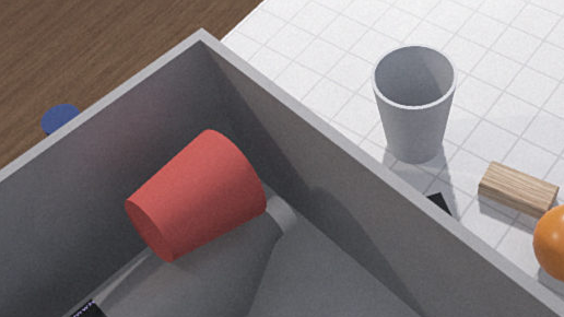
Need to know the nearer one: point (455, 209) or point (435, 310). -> Point (435, 310).
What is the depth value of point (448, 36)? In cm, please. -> Around 73.8cm.
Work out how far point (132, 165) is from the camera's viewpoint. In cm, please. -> Around 57.3cm.
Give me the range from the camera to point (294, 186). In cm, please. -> Around 60.0cm.
